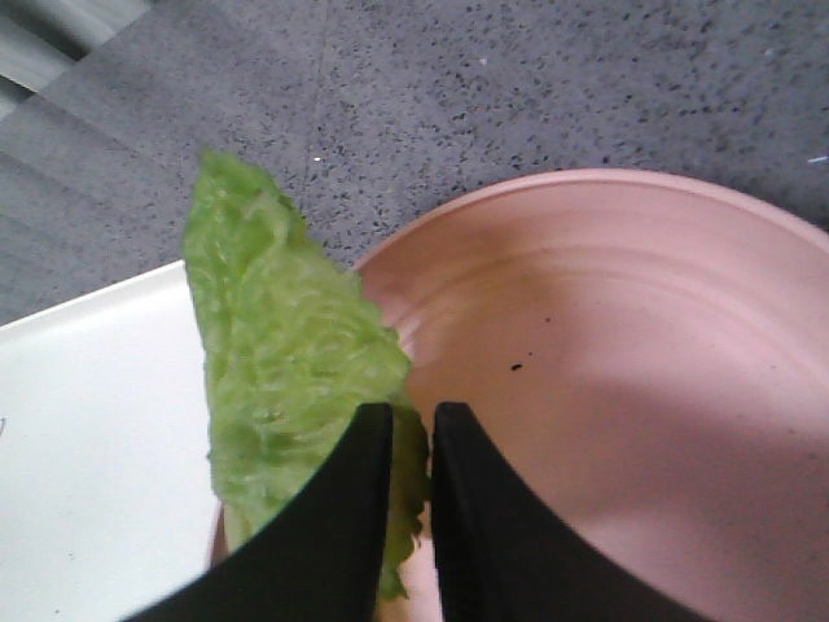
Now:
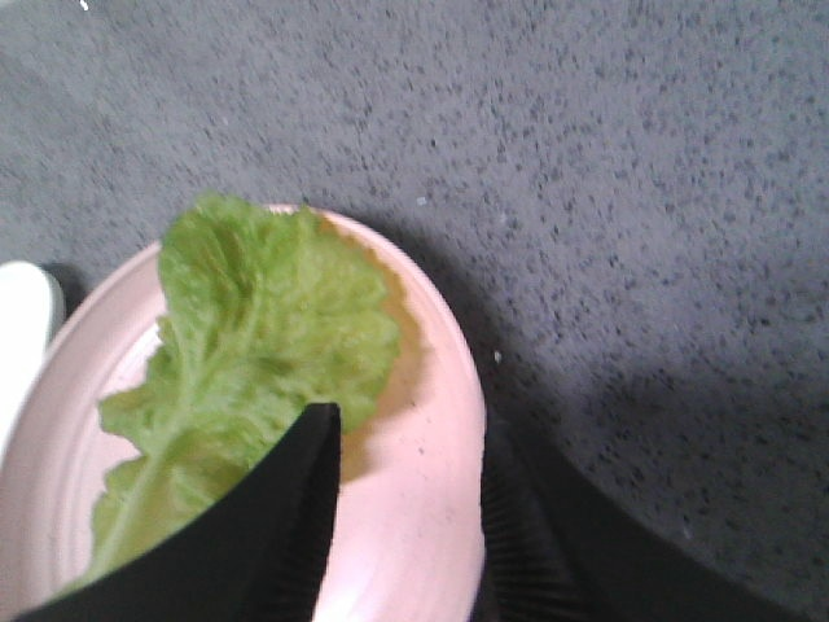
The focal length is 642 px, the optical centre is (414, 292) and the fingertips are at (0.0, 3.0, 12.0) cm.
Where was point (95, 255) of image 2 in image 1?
[324, 234]
